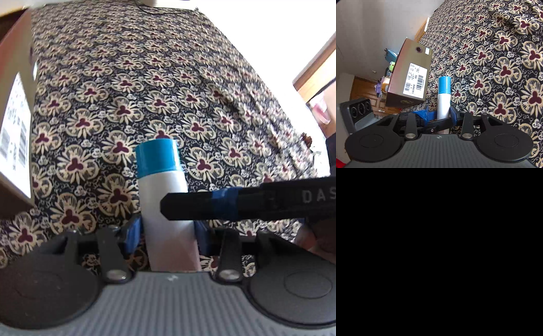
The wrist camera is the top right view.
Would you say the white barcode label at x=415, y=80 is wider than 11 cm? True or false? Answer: False.
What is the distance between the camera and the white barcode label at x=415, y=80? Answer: 27.3 cm.
